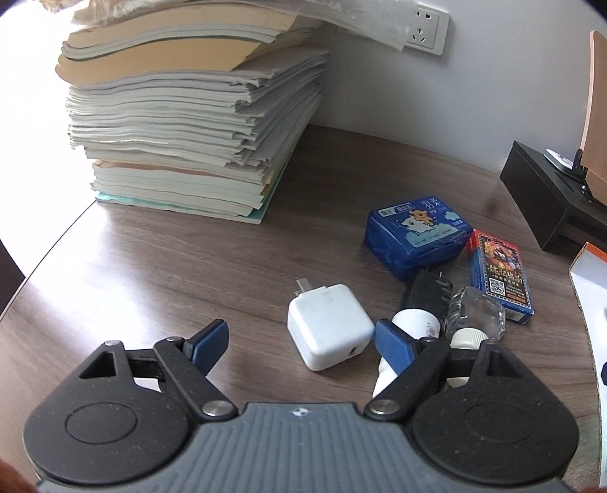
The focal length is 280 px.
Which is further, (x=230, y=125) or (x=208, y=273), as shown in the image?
(x=208, y=273)

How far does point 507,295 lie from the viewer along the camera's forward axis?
191 mm

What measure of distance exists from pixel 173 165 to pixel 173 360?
189 millimetres

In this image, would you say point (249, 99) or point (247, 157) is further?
point (247, 157)

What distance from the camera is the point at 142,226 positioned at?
0.238m

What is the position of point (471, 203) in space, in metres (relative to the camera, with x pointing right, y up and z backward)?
(0.221, 0.073, -0.320)

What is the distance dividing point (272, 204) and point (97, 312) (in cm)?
18.7

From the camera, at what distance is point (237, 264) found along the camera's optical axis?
0.714ft

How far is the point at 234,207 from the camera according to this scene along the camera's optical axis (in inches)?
9.64

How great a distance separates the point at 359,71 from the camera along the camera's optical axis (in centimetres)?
37.4

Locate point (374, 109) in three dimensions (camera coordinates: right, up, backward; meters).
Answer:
(0.118, 0.249, -0.415)

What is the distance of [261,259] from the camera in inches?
8.79

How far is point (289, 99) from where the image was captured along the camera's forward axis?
246mm

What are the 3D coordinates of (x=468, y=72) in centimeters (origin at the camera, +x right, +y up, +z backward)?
(26.3, 29.8, -32.1)

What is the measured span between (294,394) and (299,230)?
0.473 feet

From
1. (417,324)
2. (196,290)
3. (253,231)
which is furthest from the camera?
(253,231)

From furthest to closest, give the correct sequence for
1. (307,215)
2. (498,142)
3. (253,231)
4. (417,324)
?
(498,142)
(307,215)
(253,231)
(417,324)

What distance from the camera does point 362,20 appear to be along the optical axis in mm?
117

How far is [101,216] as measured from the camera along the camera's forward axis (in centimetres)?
24.3

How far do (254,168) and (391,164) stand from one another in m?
0.231

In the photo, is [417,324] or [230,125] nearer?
[417,324]

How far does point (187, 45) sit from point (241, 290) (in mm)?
182

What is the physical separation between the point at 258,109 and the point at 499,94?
41.9 centimetres
